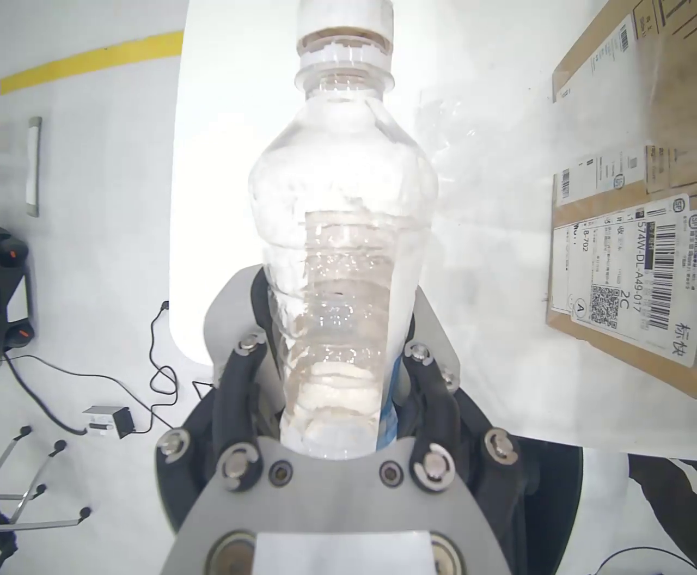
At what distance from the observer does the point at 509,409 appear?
26.5cm

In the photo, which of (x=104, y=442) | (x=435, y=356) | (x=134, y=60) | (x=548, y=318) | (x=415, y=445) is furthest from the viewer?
(x=104, y=442)

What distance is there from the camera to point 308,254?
7.8cm

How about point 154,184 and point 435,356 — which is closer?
point 435,356

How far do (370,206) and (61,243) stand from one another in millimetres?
1732

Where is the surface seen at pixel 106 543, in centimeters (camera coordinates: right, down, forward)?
(-139.0, 150.7, 134.9)

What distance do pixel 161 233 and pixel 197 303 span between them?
930mm

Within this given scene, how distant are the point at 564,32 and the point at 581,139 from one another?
12.6cm

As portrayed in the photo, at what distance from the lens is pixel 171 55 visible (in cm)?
92.2

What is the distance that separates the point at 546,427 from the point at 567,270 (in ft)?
0.55

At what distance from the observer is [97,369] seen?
120.0 centimetres

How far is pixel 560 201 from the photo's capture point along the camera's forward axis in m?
0.22

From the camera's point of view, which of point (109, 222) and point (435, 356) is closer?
point (435, 356)

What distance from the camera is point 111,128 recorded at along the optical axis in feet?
3.33

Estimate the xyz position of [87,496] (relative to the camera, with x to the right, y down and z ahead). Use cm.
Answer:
(-143.9, 117.7, 132.5)

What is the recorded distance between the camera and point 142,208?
40.82 inches

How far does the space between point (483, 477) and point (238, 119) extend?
354 millimetres

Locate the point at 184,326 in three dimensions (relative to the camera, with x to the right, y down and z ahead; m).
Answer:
(-0.200, 0.046, 0.332)

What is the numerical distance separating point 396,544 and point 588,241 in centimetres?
23.7

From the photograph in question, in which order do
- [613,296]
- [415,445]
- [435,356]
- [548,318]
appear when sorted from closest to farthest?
1. [415,445]
2. [435,356]
3. [613,296]
4. [548,318]

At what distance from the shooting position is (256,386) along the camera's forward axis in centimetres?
7.9

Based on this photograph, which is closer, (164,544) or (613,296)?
(613,296)

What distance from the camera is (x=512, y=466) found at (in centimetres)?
6.4
